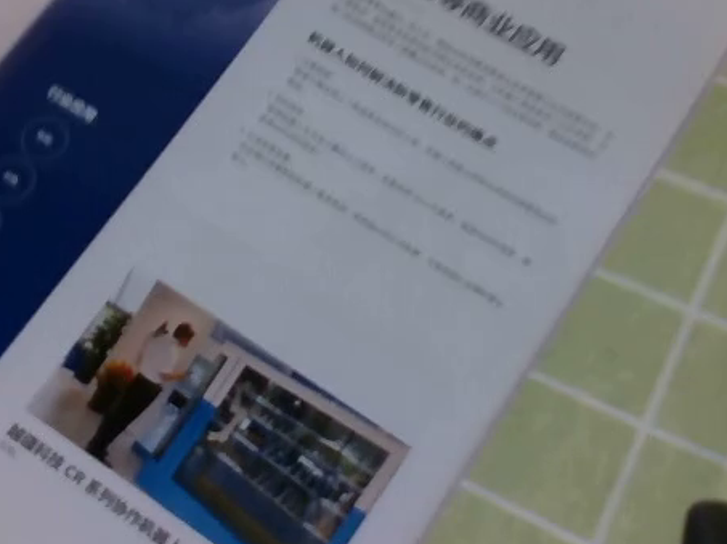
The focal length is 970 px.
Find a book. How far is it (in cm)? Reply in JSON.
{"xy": [212, 284], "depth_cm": 31.6}
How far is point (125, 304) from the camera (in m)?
0.314
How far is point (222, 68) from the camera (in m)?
0.340
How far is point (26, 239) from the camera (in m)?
0.323
